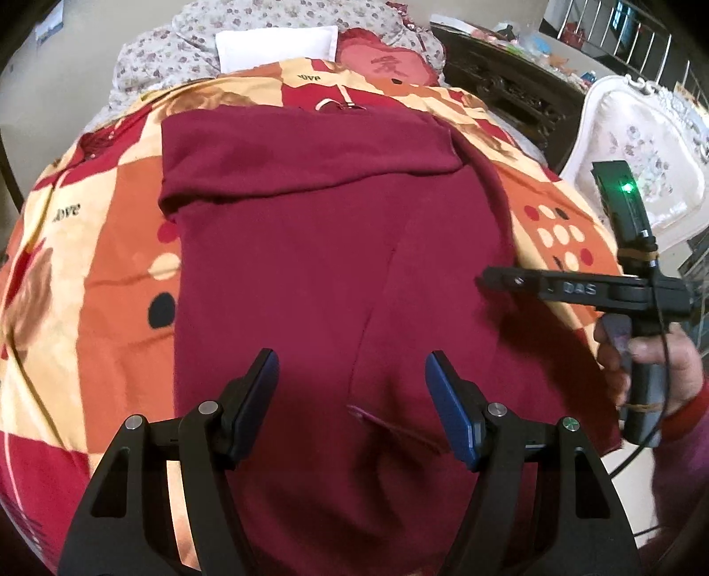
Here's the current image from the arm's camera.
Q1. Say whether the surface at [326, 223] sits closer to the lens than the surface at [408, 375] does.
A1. Nope.

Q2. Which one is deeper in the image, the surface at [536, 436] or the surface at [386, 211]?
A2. The surface at [386, 211], I'd say.

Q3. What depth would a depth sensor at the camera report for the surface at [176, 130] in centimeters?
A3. Somewhere near 21.0 cm.

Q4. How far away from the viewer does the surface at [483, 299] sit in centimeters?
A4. About 21.4 cm.

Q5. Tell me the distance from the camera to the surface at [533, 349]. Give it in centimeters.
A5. 20.0 cm, roughly.

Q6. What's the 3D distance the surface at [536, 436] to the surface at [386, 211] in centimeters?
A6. About 22.4 cm apart.

